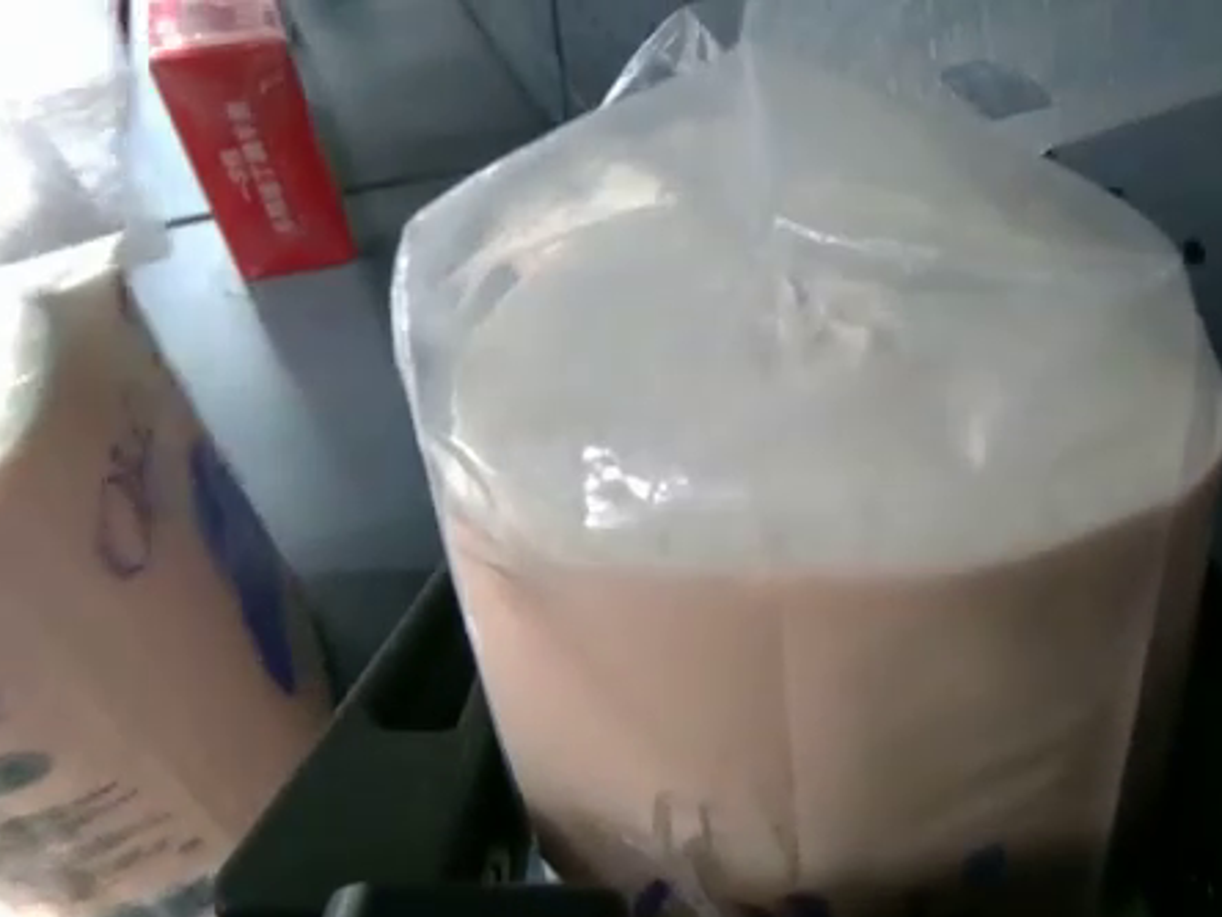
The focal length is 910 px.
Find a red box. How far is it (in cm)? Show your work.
Pixel: (221, 50)
Endpoints: (189, 151), (307, 112)
Size in pixels = √((307 - 189)² + (151 - 112)²) = 124 px
Real size ≈ 6.0 cm
Distance = focal length × real size / size in pixels = 910 × 6.0 / 124 = 44.0 cm
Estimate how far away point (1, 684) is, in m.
0.17
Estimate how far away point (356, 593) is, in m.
0.37
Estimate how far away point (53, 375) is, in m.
0.17
